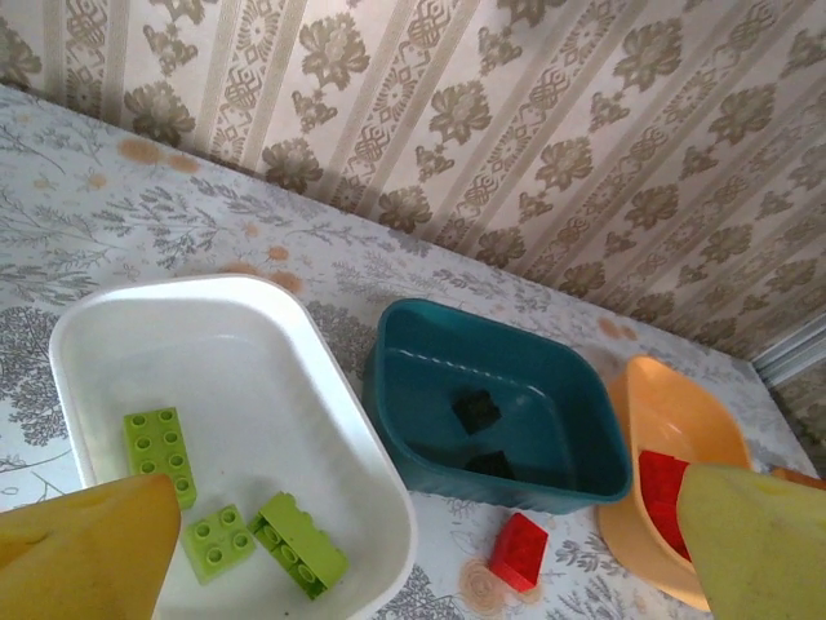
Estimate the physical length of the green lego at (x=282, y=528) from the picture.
roughly 2.4 inches
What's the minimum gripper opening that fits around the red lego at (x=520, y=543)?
roughly 1.4 inches
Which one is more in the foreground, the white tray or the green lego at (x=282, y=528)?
the green lego
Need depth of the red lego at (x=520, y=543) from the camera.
roughly 15.3 inches
